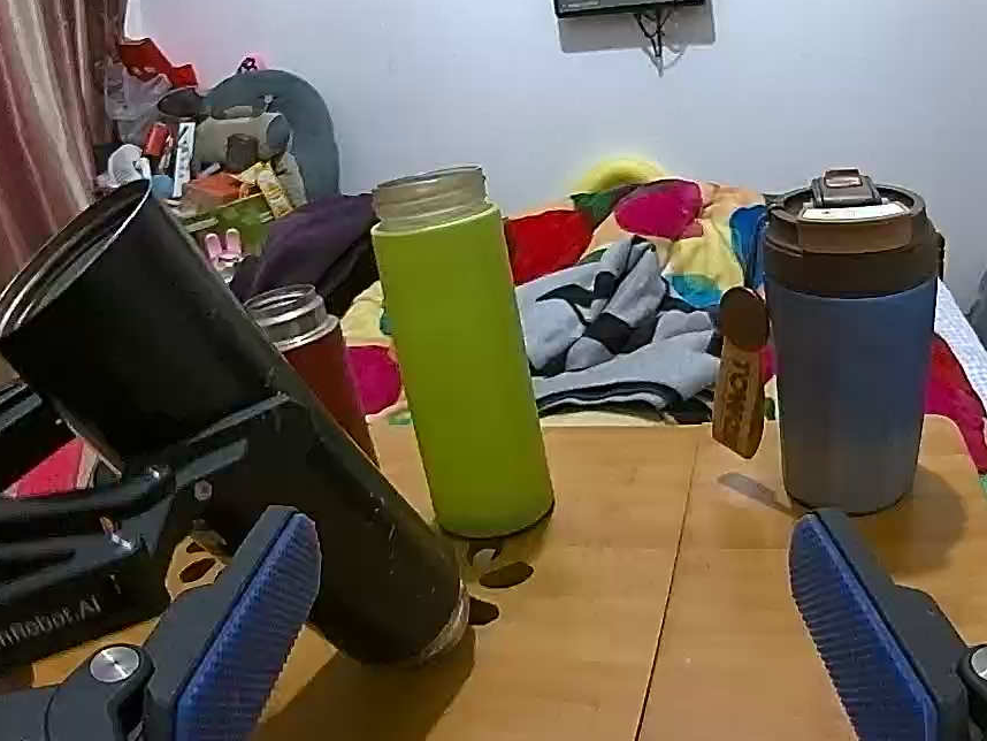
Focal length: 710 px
[INFO] grip width for the green bottle: 6.0 centimeters
